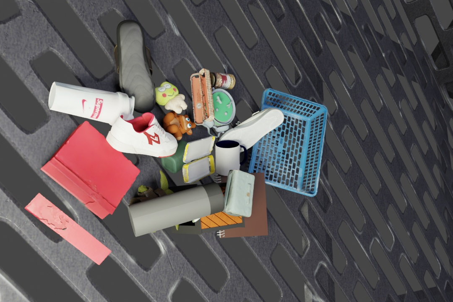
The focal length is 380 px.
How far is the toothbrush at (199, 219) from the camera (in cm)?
108.8
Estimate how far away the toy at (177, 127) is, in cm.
120.4
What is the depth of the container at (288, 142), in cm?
141.5
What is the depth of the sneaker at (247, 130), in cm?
132.6
